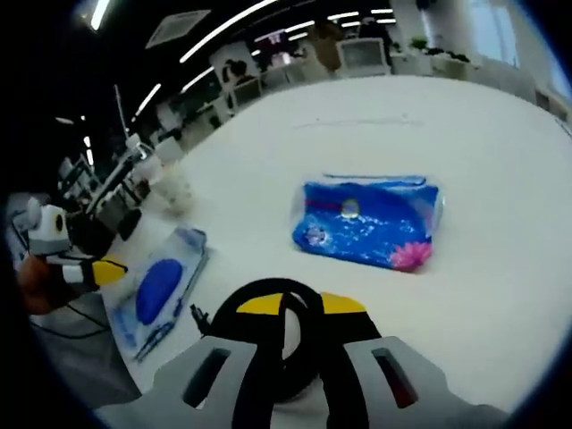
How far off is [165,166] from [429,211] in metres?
0.412

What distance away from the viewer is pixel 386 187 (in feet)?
0.537

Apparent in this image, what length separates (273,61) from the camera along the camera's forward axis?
104.97 inches

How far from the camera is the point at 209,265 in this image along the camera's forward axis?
201mm

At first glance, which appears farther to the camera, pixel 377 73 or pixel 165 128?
pixel 165 128

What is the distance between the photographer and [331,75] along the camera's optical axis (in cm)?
191.8

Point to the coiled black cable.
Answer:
[258,288]

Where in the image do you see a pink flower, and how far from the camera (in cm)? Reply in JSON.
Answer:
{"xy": [412, 256], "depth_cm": 12.8}

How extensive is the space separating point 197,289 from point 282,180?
0.186 m

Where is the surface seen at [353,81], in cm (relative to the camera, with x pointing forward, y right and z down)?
(65.0, 24.9, -54.6)

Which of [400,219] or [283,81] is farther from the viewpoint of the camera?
[283,81]

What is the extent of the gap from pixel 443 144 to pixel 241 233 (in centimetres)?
32.5

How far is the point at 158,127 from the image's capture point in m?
3.338

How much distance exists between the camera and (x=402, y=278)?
128mm

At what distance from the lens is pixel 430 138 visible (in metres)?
0.238

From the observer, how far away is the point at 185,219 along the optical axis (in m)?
0.293

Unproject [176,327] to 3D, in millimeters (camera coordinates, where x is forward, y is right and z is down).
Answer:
(149, -131, 131)

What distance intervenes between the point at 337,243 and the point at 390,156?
0.157 metres

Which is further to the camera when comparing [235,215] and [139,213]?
[139,213]
